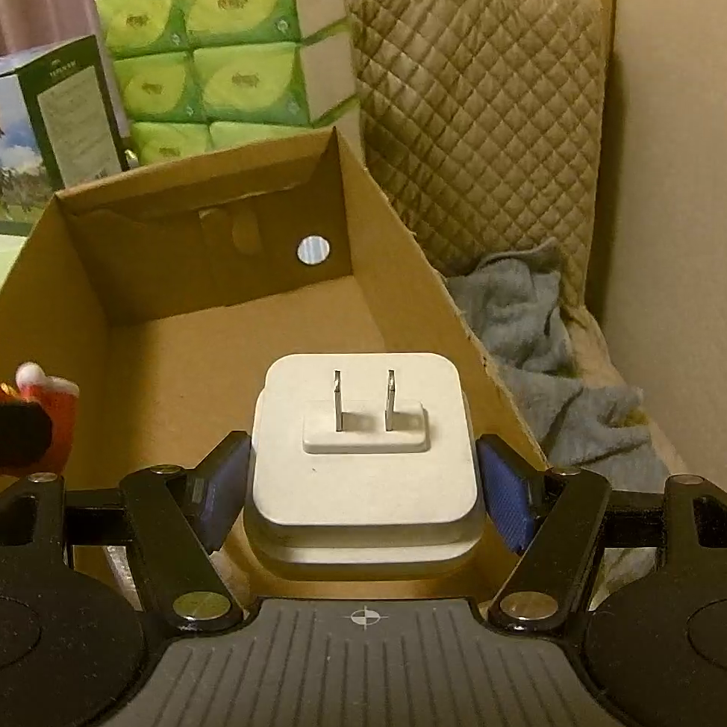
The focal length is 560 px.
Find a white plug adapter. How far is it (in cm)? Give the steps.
Position in the image: (363, 470)
Opposite edges: (251, 468), (475, 465)
Span in the image = sqrt((475 - 251)**2 + (468 - 465)**2) = 224 px
Actual span ~ 5.0 cm
Distance = focal length * actual span / span in the image = 560 * 5.0 / 224 = 12.5 cm
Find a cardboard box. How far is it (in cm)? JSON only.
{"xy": [11, 130], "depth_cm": 46.9}
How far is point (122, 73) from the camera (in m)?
0.541
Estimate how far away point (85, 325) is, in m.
0.362
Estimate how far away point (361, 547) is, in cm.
11.4
